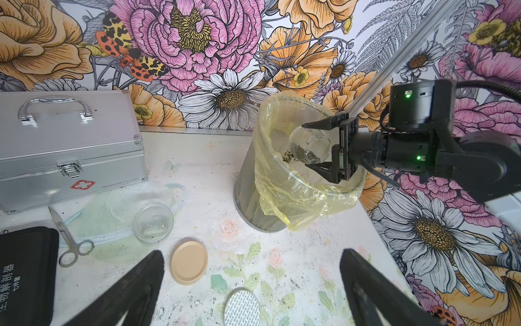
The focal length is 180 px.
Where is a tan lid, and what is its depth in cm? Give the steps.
Pixel: (188, 264)
Opposite edges: (171, 262), (207, 262)
Span in the image = 207 - 171 = 36 px
Physical span ≈ 7.8 cm
Depth = focal length * physical span / span in the image = 180 * 7.8 / 36 = 39.0 cm
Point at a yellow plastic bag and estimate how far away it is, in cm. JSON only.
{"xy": [299, 197], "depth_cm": 32.2}
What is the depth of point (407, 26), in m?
0.608
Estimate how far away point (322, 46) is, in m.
0.577
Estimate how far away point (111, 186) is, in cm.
44.2
